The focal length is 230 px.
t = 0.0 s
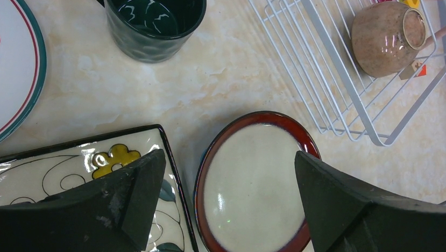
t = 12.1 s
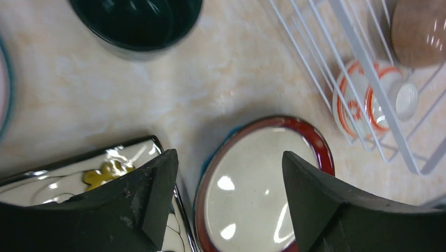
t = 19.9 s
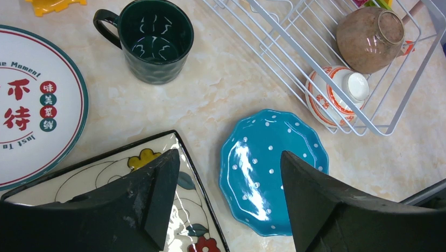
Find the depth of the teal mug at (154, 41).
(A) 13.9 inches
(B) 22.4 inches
A

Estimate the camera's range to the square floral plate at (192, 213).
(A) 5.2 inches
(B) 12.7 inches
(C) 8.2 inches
B

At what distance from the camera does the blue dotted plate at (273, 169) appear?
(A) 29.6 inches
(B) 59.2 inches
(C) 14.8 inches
C

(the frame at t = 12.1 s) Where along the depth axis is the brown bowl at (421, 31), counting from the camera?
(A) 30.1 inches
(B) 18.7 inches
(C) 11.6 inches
C

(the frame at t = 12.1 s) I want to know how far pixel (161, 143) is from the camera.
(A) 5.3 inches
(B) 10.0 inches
B

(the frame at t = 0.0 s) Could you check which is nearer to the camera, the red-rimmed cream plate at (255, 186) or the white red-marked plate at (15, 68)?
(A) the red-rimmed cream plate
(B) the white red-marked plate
B

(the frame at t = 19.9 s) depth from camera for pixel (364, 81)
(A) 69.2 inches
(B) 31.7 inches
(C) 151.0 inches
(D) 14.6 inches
D

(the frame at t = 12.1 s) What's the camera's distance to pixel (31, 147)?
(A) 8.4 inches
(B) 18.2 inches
A

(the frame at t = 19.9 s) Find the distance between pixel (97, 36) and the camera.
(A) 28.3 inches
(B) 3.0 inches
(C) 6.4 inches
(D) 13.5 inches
D

